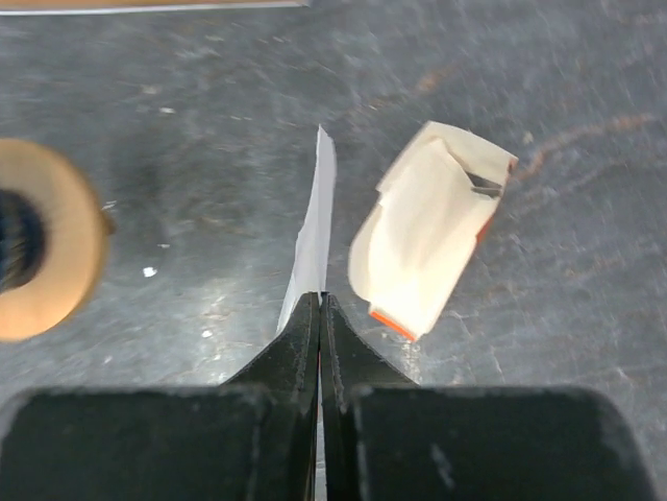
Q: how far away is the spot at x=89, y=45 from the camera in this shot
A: 40.5cm
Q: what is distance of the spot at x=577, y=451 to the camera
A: 3.1cm
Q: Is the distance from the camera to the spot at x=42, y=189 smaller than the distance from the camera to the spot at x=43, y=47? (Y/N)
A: Y
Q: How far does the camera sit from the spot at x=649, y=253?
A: 37.4cm
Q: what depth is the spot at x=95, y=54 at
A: 40.5cm
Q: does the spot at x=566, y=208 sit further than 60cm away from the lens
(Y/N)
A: N
